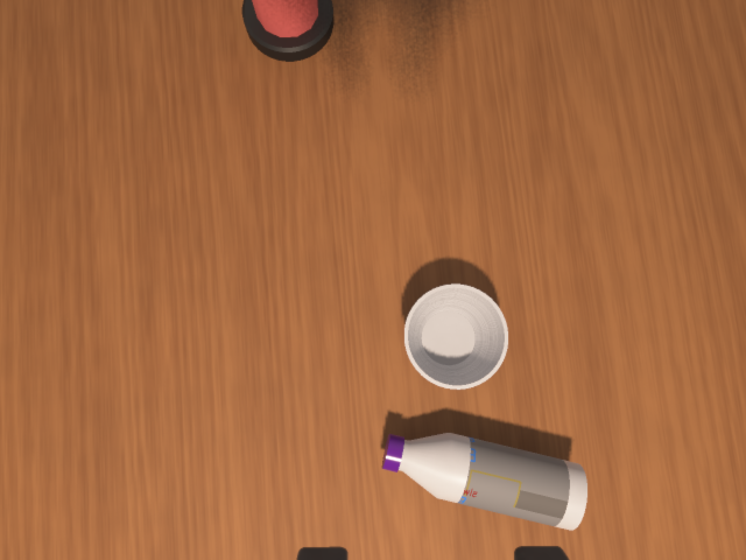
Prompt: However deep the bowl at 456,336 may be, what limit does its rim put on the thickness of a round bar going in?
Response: roughly 8cm

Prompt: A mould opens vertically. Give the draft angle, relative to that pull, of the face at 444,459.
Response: roughly 61°

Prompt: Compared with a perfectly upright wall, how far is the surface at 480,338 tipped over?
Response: roughly 26°

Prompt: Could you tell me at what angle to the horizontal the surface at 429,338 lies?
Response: roughly 0°

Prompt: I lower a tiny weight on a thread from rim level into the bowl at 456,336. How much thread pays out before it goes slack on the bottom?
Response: roughly 4cm

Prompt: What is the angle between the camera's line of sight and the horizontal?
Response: roughly 82°

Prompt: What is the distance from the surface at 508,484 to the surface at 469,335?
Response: roughly 13cm

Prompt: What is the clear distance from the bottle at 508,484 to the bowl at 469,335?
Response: roughly 4cm

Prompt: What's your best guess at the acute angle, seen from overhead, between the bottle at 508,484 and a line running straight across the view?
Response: roughly 13°

